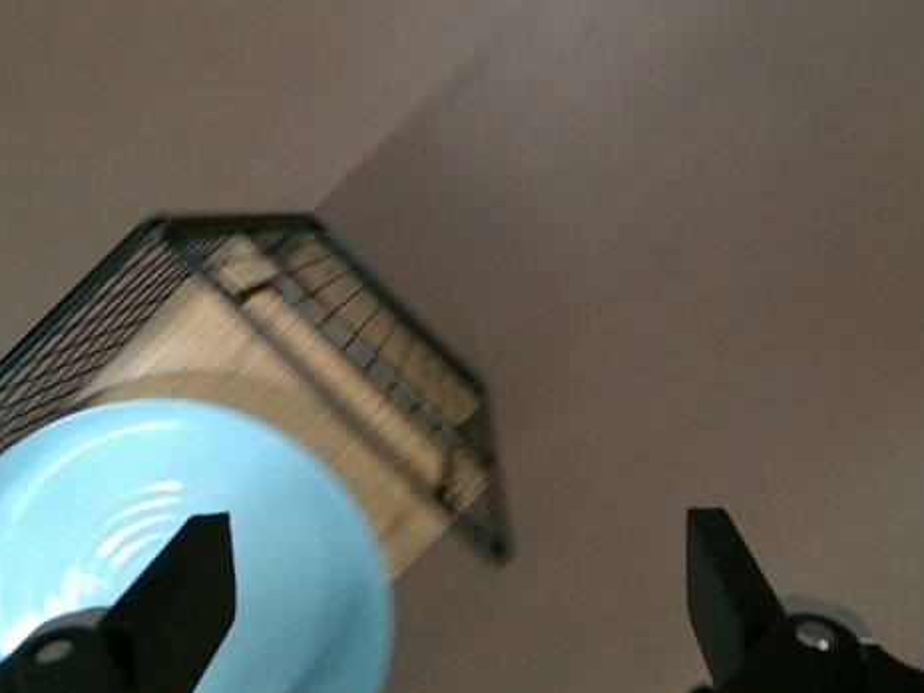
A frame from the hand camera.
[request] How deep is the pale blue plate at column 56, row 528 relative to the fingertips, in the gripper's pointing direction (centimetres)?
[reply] Roughly 11.9 cm ahead of the tips.
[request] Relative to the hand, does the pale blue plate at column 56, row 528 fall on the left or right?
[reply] The pale blue plate at column 56, row 528? left.
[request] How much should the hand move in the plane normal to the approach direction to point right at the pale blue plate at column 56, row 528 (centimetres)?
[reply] Shift 15.9 cm to the left and 6.2 cm down.
